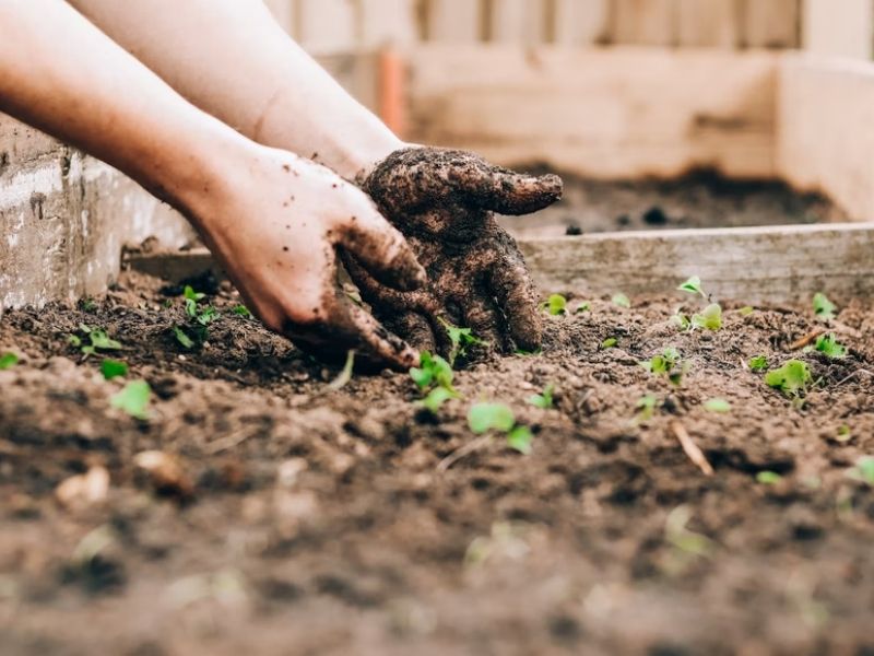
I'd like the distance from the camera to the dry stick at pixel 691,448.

Roughly 117.6 cm.

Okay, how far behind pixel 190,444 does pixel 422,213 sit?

Roughly 31.5 cm.

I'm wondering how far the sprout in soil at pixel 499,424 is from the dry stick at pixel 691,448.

Roughly 13.9 cm.

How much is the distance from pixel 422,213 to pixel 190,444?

Roughly 39.6 cm.

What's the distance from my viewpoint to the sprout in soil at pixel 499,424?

Roughly 116.9 cm.

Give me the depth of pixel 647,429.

Roughly 121.3 cm.

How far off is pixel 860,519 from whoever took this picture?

Roughly 109.3 cm.

